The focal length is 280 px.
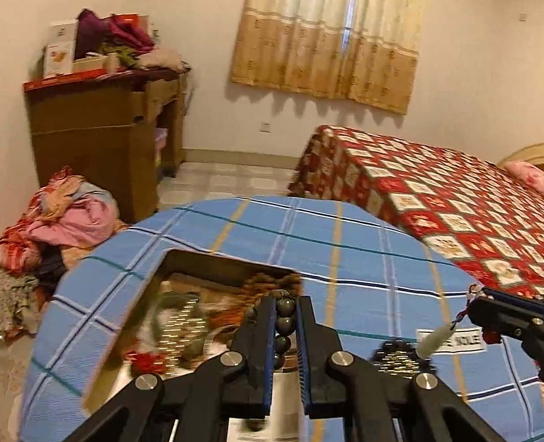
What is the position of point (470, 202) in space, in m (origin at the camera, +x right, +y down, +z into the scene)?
(0.629, -0.068, 0.716)

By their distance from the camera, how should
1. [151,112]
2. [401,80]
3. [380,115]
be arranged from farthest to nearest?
[380,115]
[401,80]
[151,112]

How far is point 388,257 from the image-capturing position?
0.381 metres

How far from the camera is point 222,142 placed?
2.198 meters

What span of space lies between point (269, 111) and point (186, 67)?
0.750m

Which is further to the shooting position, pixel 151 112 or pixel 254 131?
pixel 254 131

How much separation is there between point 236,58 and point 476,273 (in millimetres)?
2011

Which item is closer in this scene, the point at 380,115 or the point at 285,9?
the point at 285,9

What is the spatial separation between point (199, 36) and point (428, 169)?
182.4 cm

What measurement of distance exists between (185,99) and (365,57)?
1.448 m

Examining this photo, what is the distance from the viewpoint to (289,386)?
8.10 inches

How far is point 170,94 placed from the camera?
4.971 feet

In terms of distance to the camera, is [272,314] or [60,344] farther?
[60,344]

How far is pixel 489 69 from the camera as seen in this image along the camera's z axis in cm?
177.6

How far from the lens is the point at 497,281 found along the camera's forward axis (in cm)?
36.7

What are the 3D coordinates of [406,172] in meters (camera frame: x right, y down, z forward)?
(0.452, -0.169, 0.843)

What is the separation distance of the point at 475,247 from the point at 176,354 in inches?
22.46

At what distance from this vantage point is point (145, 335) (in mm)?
226

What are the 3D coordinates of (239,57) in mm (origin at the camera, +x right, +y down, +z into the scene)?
(-247, -1213, 1787)

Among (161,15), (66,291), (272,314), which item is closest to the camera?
(272,314)

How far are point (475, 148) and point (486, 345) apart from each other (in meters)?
2.845

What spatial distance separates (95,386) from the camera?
0.139 meters

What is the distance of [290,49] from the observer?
1.775 meters
